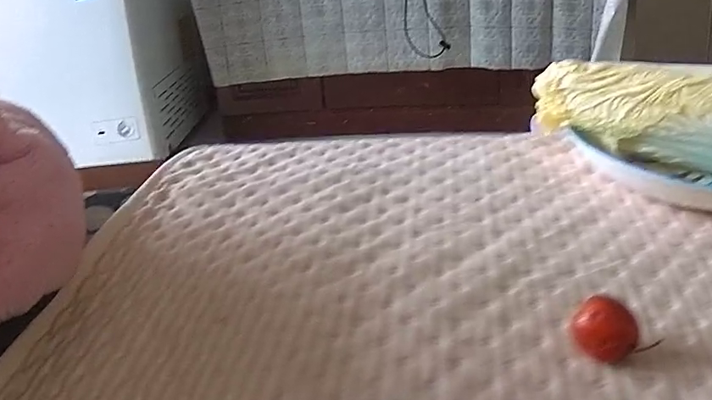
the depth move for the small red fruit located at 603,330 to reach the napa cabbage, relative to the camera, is farther
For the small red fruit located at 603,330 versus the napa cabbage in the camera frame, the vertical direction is down.
